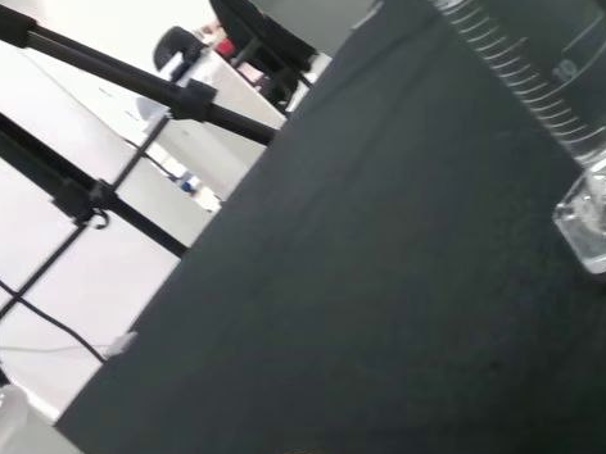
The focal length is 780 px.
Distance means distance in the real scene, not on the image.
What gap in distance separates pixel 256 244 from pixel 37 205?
5.961 ft

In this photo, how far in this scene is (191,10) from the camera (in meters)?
5.726

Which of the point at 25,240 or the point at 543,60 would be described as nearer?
the point at 543,60

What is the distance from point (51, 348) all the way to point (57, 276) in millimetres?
198

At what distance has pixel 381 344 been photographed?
0.259 meters

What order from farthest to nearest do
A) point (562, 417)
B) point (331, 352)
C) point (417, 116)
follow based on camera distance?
point (417, 116) → point (331, 352) → point (562, 417)

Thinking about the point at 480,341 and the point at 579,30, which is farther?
the point at 480,341

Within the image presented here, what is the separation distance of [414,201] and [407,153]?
0.194 ft

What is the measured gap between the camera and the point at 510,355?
0.198m

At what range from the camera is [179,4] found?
575.8cm

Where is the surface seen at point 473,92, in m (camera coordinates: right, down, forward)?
(0.080, -0.063, 0.369)

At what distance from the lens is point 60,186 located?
2.811ft

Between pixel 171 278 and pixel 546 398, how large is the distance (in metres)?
0.477

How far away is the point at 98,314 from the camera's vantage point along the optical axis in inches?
86.90

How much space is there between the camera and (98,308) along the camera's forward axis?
2212 mm

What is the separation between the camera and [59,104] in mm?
2438

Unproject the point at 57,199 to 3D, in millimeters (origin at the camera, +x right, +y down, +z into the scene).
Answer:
(-264, -30, 858)

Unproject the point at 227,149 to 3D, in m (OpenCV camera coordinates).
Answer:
(-0.255, -0.265, 2.680)

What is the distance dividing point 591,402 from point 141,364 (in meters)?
0.381

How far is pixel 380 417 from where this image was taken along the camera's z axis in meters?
0.227

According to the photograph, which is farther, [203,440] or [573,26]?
[203,440]

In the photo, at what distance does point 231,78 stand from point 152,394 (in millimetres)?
2639

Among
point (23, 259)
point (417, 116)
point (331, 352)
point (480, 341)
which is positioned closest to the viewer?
point (480, 341)
